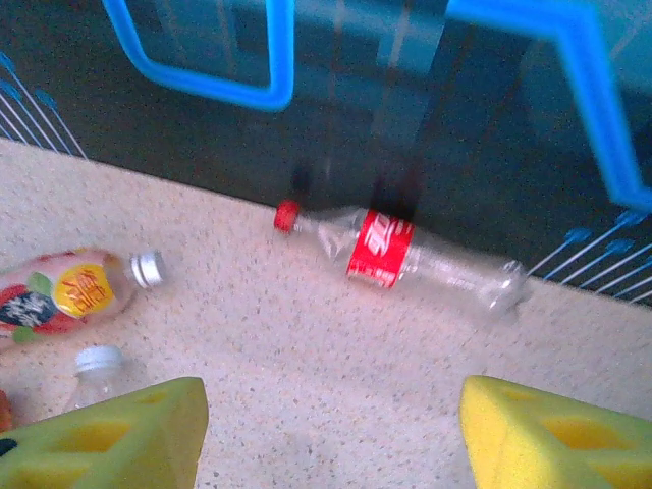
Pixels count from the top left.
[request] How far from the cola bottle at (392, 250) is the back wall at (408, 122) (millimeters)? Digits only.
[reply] 115
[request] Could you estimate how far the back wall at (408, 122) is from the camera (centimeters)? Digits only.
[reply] 28.7
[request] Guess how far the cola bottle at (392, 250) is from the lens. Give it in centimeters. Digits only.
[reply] 35.6
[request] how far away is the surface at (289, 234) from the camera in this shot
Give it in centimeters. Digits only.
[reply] 42.2
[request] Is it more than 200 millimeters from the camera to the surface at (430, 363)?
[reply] yes
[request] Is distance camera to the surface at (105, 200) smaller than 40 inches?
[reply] yes
